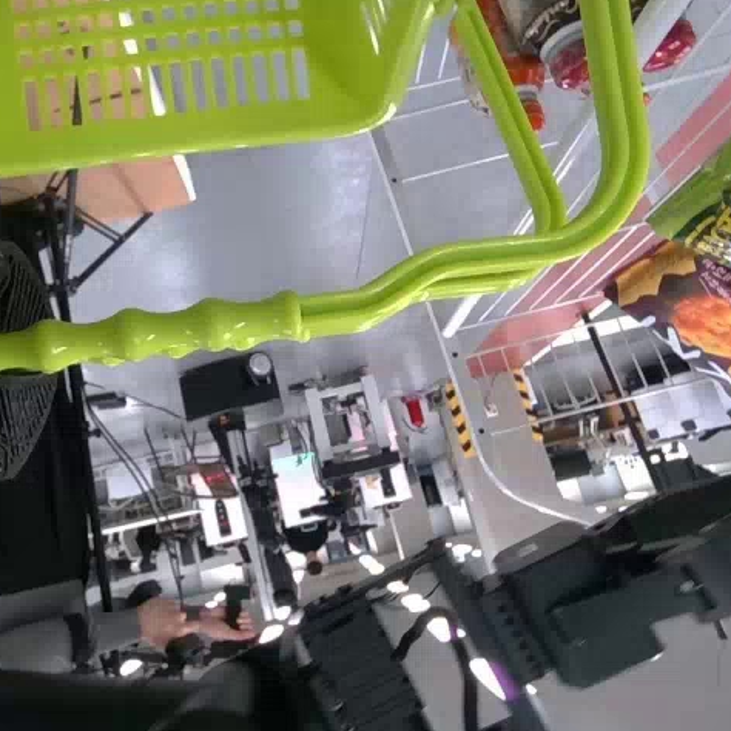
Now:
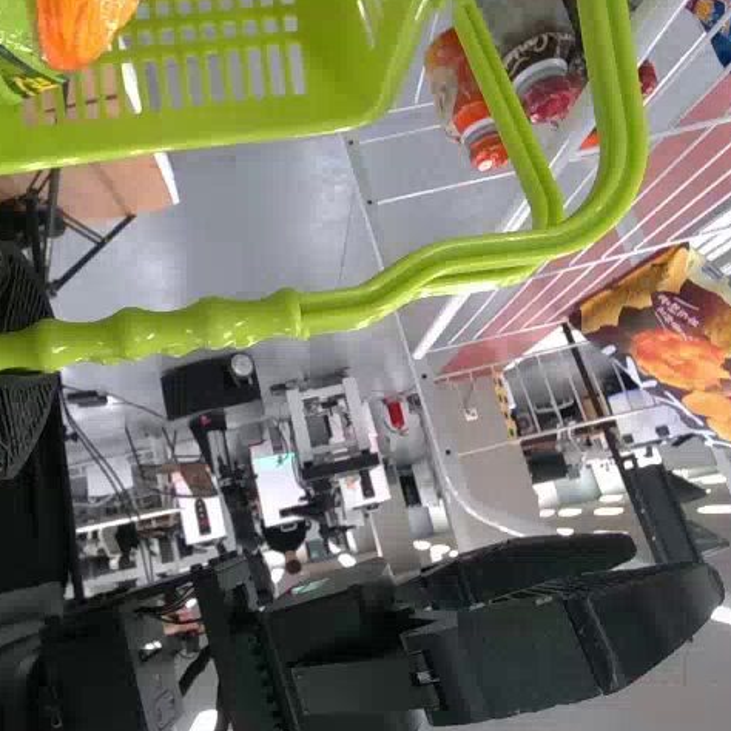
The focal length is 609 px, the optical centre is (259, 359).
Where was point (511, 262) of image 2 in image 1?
moved
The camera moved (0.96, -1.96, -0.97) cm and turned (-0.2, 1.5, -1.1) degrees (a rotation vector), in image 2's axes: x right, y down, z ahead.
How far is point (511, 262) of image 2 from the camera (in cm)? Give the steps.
Same point in image 1: it moved, so can't triangulate
Depth by eye ≈ 17.8 cm
